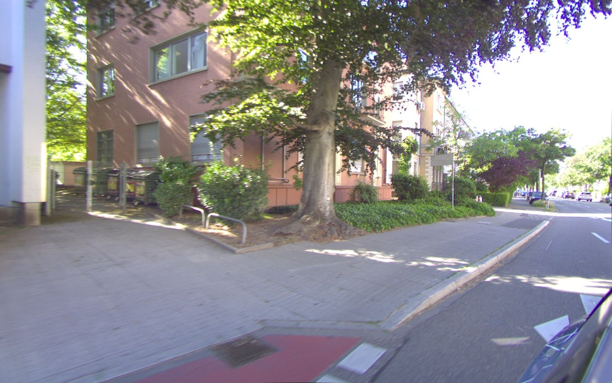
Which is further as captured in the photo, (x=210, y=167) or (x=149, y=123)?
(x=149, y=123)

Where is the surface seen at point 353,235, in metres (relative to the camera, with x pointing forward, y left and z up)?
(8.59, -1.39, -1.25)

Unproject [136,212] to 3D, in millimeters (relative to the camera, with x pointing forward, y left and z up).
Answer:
(11292, 5900, -853)

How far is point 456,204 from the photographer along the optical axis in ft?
54.4

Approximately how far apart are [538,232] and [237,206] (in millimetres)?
10777

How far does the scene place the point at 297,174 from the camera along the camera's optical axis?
29.8 ft

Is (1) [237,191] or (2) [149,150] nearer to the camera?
(1) [237,191]

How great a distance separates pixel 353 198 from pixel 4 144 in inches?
494

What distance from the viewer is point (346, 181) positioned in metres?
16.7

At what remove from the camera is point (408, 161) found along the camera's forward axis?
29088 mm

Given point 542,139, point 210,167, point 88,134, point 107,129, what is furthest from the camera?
point 542,139

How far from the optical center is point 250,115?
8.24m

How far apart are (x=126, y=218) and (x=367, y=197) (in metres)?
9.46

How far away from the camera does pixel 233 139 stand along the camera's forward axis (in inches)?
452

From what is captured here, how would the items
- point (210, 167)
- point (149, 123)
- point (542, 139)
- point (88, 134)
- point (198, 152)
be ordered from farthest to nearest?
point (542, 139), point (88, 134), point (149, 123), point (198, 152), point (210, 167)

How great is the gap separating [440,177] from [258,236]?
30900 mm

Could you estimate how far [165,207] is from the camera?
401 inches

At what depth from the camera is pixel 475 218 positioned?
14.8 metres

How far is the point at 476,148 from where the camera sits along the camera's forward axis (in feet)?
91.2

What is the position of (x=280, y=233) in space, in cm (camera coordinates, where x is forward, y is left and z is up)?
(801, 53, -111)

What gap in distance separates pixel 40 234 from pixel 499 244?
11.1m

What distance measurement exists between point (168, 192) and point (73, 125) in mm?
15343
